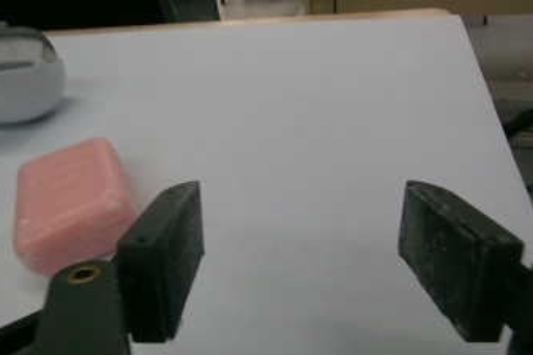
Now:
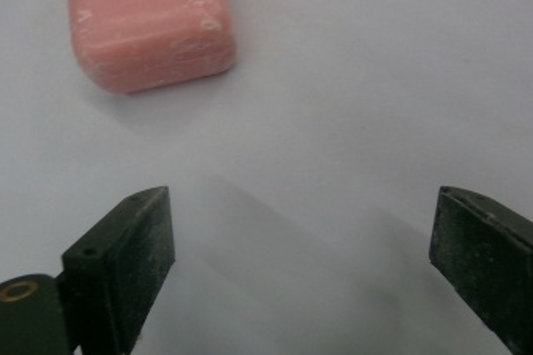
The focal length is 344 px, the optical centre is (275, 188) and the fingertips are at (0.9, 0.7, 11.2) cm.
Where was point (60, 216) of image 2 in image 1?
out of view
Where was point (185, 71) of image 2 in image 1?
[103, 244]
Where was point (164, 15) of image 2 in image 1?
[81, 207]
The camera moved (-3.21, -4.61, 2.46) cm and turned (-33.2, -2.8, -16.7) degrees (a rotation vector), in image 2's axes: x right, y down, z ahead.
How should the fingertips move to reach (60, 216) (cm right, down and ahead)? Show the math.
Match in image 1: out of view, so can't triangulate
Depth ≈ 11.8 cm
Right of the camera = (x - centre x) * depth / focal length = (60 - 275) * 11.8 / 344 = -7.4 cm
Down from the camera = (y - centre y) * depth / focal length = (216 - 188) * 11.8 / 344 = 1.0 cm
Offset = (right, down, depth) - fingertips = (-7.4, 1.0, 11.8) - (0.9, 0.7, 11.2) = (-8.3, 0.3, 0.6) cm
Between the fingers? no
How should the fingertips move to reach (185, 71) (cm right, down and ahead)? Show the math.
Match in image 1: (103, 244)
Lens distortion: small
With the camera's turn undone = (103, 244) rotated by (33.2, 2.8, 16.7) degrees = (126, -19)
Disparity in y = -19 - 71 = -90 px
Pixels from centre = -19 - 188 = -207 px
Depth = (focal length * move down - pixels from centre * move ahead) / disparity = (344 * (-4.61) - (-207) * 2.46) / (-90) = (-1585.84 - (-509.22)) / (-90) = -1076.62 / (-90) = 12.0 cm
Right of the camera = (x - centre x) * depth / focal length = (185 - 275) * 12.0 / 344 = -3.1 cm
Down from the camera = (y - centre y) * depth / focal length = (71 - 188) * 12.0 / 344 = -4.1 cm
Offset = (right, down, depth) - fingertips = (-3.1, -4.1, 12.0) - (0.9, 0.7, 11.2) = (-4.0, -4.8, 0.8) cm
Between the fingers? no
